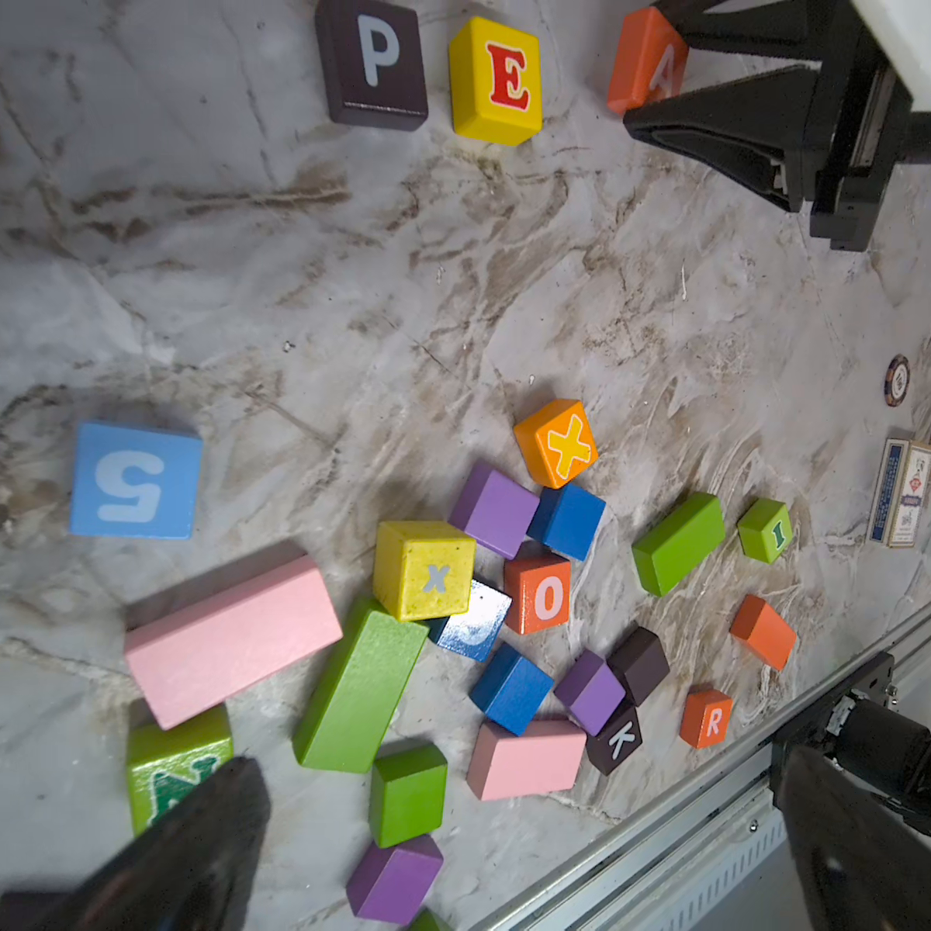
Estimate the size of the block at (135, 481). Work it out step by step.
Actual size ≈ 3.0 cm
Edges: (130, 537), (141, 428)
Size in pixels = √((141 − 130)² + (537 − 428)²) = 110 px
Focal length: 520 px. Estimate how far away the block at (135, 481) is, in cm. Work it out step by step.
Distance from the camera = focal length × actual size ÷ size in pixels = 520 × 3.0 ÷ 110 = 14.2 cm
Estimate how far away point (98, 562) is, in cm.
16.4
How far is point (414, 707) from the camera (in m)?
0.24
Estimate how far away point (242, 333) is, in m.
0.17
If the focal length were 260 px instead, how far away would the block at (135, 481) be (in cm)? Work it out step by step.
Distance from the camera = focal length × actual size ÷ size in pixels = 260 × 3.0 ÷ 110 = 7.1 cm
